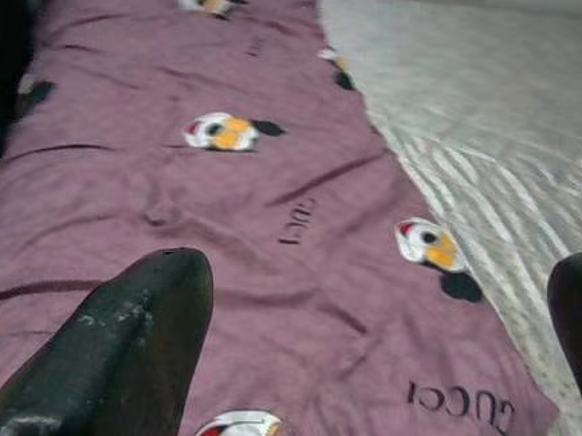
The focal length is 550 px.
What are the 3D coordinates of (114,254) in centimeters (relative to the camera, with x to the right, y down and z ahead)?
(-17.2, 3.7, 55.9)

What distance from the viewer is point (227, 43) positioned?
999 mm

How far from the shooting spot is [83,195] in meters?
0.637

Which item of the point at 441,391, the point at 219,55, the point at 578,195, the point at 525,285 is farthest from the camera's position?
the point at 219,55

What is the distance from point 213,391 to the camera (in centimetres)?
43.7

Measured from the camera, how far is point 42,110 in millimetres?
790

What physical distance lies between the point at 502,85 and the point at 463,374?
821mm

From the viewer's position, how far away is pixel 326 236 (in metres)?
0.606

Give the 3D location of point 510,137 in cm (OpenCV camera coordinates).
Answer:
(36.8, -13.5, 88.9)

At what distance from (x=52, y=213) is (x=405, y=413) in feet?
1.409

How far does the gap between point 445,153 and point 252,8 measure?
1.783ft

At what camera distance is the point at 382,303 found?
531 mm

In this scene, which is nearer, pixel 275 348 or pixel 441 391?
pixel 441 391

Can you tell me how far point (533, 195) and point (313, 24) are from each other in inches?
23.21

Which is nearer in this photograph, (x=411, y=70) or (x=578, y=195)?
(x=578, y=195)

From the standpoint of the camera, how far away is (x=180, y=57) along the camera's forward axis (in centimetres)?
93.6

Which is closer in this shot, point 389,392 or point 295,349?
point 389,392

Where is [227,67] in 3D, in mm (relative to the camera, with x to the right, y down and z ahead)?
(-102, -246, 926)

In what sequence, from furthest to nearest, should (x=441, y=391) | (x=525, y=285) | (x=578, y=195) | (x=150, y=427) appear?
(x=578, y=195) > (x=525, y=285) > (x=441, y=391) > (x=150, y=427)

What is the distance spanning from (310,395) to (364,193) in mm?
328

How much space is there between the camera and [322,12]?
1.288 meters

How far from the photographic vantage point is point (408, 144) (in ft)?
2.759

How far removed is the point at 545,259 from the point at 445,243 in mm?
134
